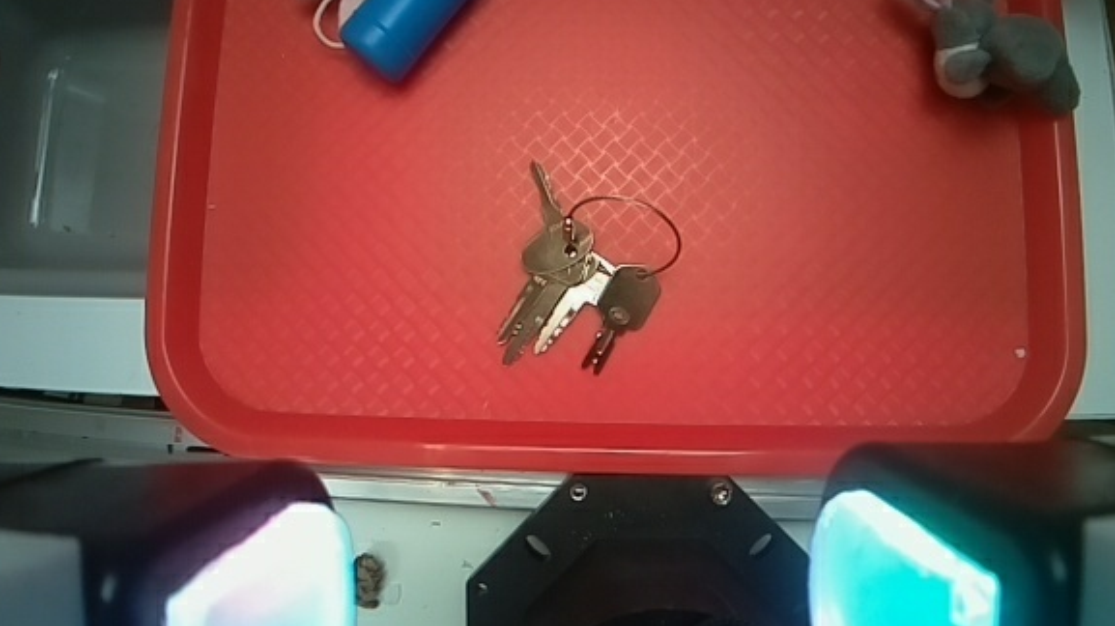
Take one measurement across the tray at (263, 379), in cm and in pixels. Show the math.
Actual size ≈ 42.8 cm
Edge pixels: (161, 137), (1071, 146)
Apparent size = √((1071 − 161)² + (146 − 137)²) = 910 px
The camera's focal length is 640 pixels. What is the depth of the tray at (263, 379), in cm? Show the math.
Distance from the camera = focal length × actual size / apparent size = 640 × 42.8 / 910 = 30.1 cm
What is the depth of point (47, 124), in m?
0.35
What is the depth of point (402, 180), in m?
0.30
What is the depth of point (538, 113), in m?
0.30
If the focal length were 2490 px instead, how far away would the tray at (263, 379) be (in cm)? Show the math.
Distance from the camera = focal length × actual size / apparent size = 2490 × 42.8 / 910 = 117.1 cm
